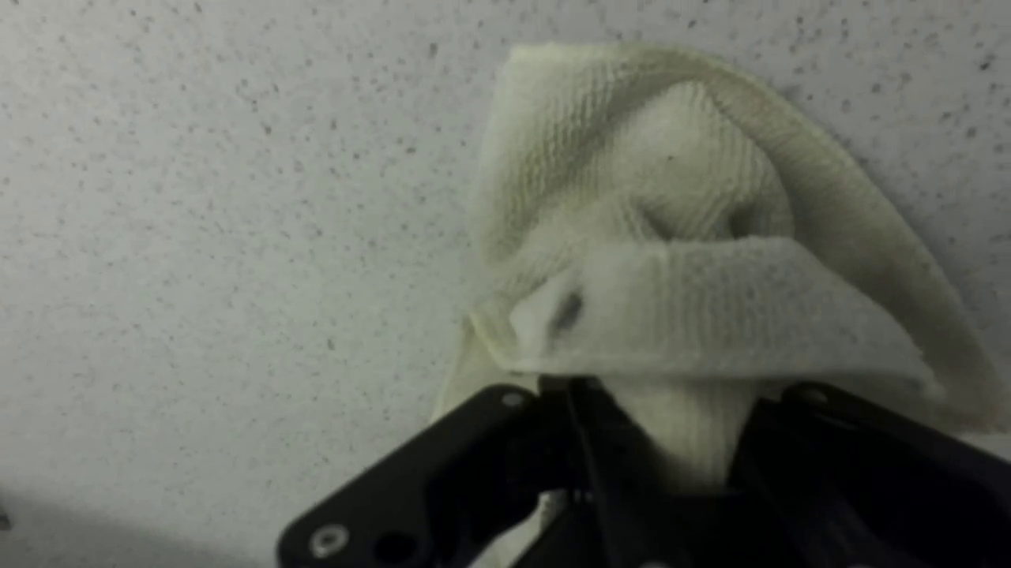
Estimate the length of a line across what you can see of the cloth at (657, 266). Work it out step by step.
Actual span ≈ 13.1 cm
Opposite edges: (473, 240), (960, 309)
Span in pixels = sqrt((960 - 473)^2 + (309 - 240)^2) = 492 px
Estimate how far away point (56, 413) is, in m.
0.258
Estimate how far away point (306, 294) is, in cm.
19.5
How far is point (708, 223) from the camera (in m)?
0.135
